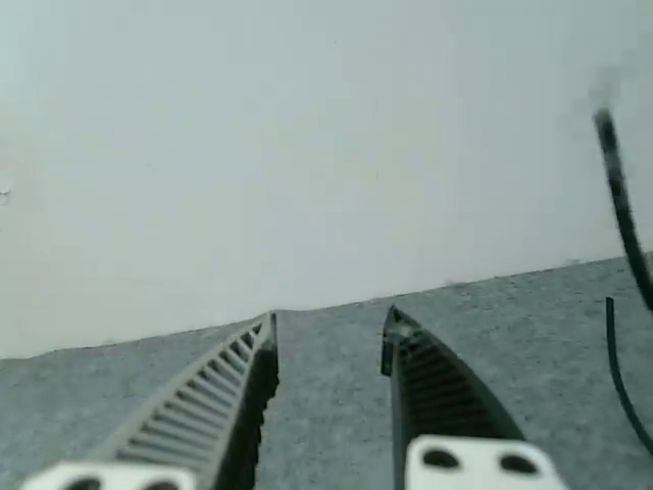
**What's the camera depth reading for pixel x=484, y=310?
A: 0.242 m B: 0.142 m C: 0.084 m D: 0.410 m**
D

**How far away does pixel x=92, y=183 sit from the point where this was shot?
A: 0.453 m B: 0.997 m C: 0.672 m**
A

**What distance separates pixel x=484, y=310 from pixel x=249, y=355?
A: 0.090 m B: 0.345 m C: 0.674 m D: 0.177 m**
B

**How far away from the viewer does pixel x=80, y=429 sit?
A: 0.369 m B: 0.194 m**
A

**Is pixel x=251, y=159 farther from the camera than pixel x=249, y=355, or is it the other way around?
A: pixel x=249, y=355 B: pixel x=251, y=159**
B

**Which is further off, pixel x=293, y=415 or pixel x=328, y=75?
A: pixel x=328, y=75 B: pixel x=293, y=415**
A

